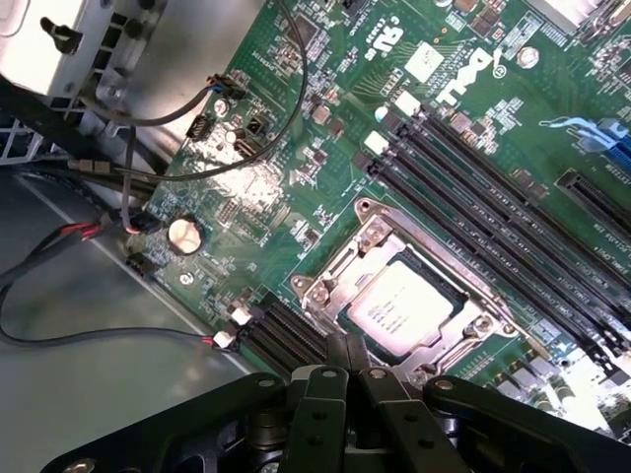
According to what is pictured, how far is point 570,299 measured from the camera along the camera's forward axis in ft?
0.58

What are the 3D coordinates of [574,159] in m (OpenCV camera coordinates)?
(0.113, -0.036, 0.167)

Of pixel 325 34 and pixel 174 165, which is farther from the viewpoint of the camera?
pixel 174 165

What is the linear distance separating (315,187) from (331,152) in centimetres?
2.0

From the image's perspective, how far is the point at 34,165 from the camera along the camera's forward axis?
226 mm

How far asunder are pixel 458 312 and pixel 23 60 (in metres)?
0.20

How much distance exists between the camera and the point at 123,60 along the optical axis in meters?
0.22

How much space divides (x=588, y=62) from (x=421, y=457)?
0.17m

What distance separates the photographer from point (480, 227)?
0.593ft

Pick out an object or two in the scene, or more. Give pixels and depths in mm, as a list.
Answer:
- metal-framed socket (340, 263): 200 mm
- cpu (402, 306): 197 mm
- green motherboard (296, 168): 199 mm
- round coin battery (183, 233): 220 mm

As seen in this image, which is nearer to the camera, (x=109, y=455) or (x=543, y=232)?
(x=109, y=455)

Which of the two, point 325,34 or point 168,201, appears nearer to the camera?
point 325,34

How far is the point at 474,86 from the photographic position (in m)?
0.17

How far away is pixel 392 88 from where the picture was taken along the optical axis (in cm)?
17.7

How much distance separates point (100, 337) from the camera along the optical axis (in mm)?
191

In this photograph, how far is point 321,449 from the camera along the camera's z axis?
73mm

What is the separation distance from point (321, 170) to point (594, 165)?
0.12 metres

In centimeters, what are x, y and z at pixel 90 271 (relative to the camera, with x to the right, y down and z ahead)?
(-12.7, 1.7, 21.8)
